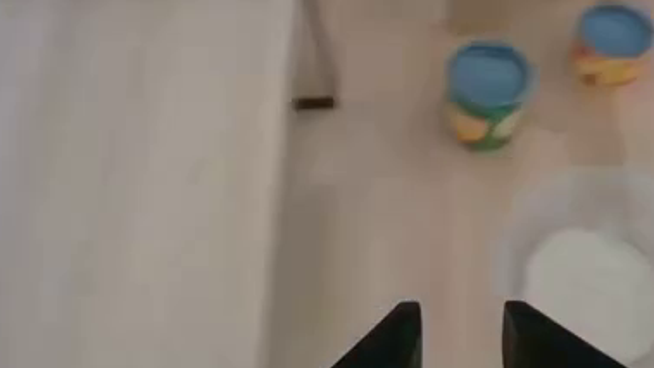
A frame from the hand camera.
(1) Quick check: fingertips to the small can at pixel (489,66), along the approach axis, how far?
Options: 33.8 cm | 5.7 cm | 18.6 cm | 10.3 cm
Solution: 33.8 cm
(2) Based on the hand-eye camera, up or down to aim at the small can at pixel (489,66)?
Options: up | down
Solution: up
(3) Operator question: is the small can at pixel (489,66) on the right of the gripper?
Options: No | Yes
Solution: Yes
